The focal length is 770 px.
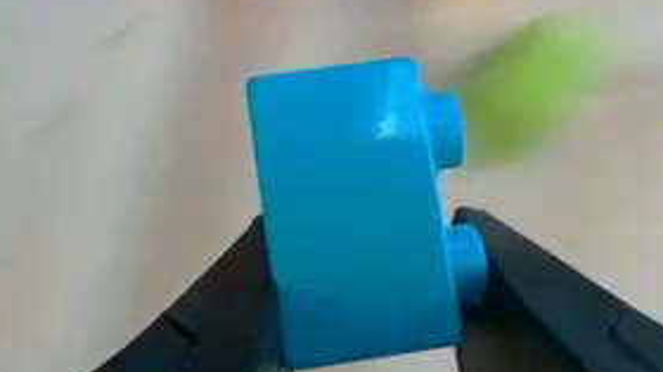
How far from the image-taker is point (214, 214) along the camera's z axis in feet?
0.68

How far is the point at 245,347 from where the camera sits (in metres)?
0.07

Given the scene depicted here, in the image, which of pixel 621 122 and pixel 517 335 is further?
pixel 621 122

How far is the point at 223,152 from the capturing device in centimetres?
21.4

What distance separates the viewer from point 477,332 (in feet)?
0.29

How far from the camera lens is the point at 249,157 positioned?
0.706 feet

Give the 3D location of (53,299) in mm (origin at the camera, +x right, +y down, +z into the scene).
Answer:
(-69, 28, 193)

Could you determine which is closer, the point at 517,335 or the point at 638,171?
the point at 517,335

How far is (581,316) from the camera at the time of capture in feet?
0.24

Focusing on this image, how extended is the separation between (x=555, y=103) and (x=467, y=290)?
0.427ft

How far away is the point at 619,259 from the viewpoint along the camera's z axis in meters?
0.23

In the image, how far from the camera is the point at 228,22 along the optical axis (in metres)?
0.23

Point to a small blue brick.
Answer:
(358, 207)

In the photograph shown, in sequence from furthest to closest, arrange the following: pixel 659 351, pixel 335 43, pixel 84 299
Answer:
pixel 335 43 → pixel 84 299 → pixel 659 351

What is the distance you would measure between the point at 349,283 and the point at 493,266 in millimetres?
16

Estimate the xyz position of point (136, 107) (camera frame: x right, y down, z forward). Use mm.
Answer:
(-54, -22, 212)

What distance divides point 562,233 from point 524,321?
16.2 centimetres
